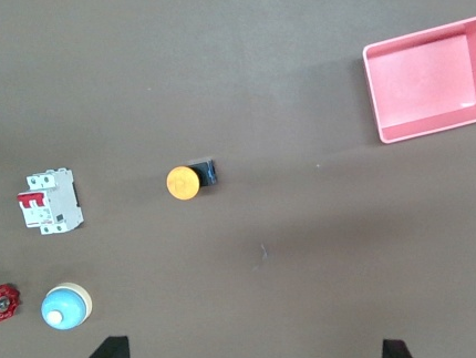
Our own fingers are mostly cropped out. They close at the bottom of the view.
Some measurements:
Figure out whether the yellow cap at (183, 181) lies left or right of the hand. left
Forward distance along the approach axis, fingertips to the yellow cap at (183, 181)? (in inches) 13.1 in
